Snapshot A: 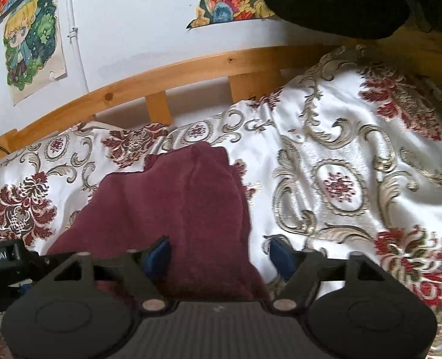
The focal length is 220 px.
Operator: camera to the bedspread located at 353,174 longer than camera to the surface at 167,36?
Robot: No.
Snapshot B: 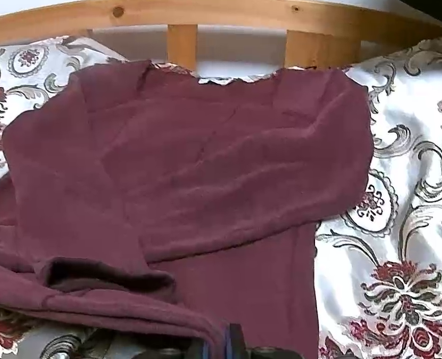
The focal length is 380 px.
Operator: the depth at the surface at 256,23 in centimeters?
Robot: 56
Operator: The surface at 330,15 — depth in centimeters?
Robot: 54
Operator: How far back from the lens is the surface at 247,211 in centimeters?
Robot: 33
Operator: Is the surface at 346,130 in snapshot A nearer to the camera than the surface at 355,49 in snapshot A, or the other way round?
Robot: surface at 346,130 in snapshot A
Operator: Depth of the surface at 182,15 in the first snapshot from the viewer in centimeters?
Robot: 43
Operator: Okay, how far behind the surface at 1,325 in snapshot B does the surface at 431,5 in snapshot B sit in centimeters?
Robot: 12
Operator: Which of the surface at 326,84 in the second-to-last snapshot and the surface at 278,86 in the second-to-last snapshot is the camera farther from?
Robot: surface at 278,86 in the second-to-last snapshot
